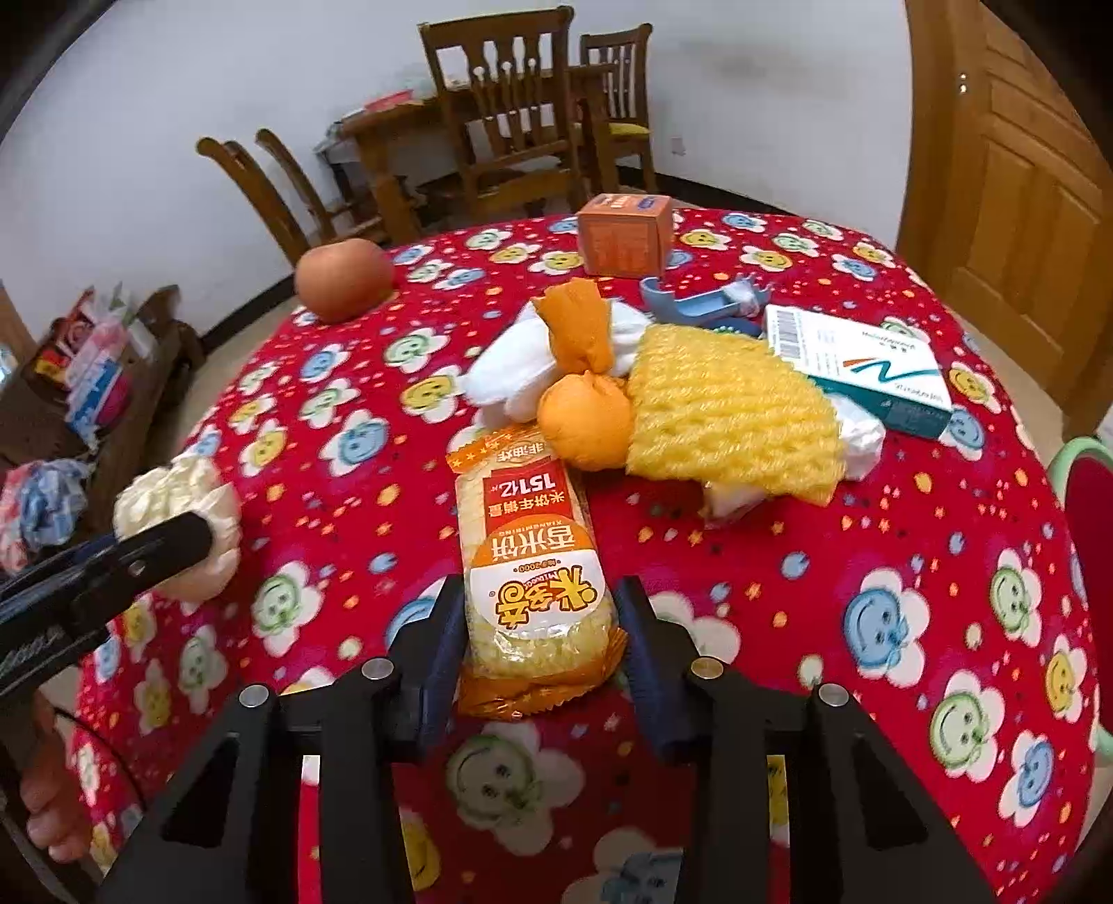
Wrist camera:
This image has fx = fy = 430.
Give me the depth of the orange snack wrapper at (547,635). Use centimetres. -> ~9.9 centimetres
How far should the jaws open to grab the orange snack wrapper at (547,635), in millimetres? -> ~36 millimetres
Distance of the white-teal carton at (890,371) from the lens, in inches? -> ~5.2 inches
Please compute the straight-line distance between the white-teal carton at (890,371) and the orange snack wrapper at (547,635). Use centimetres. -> ~16.6 centimetres
